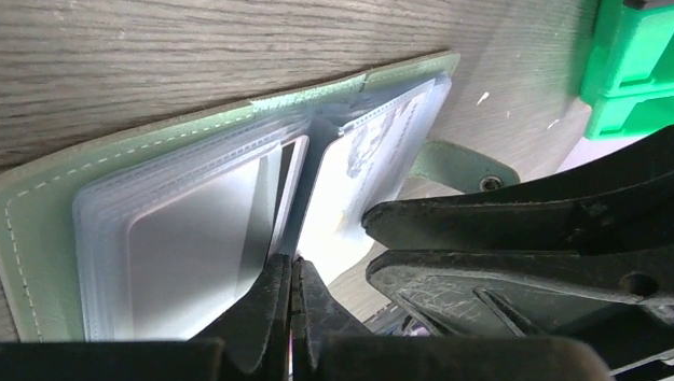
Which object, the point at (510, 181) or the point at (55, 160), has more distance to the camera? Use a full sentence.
Depth comparison of the point at (510, 181) and the point at (55, 160): the farther is the point at (510, 181).
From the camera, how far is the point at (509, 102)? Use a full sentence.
The distance between the camera and the point at (509, 102) comes out to 28.4cm.
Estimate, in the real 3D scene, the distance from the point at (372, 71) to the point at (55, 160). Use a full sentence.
distance from the point at (372, 71) to the point at (55, 160) is roughly 9.3cm
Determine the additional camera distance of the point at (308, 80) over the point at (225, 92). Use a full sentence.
Behind the point at (225, 92), at a greater camera distance, sits the point at (308, 80), by 2.0cm.
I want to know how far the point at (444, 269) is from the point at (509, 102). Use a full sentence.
Between the point at (444, 269) and the point at (509, 102), the distance is 16.7cm.
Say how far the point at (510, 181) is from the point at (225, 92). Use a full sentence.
From the point at (510, 181) to the point at (225, 92) it is 14.9cm.
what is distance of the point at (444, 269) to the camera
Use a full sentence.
Along the camera's viewing axis, the point at (444, 269) is 15.1cm out.
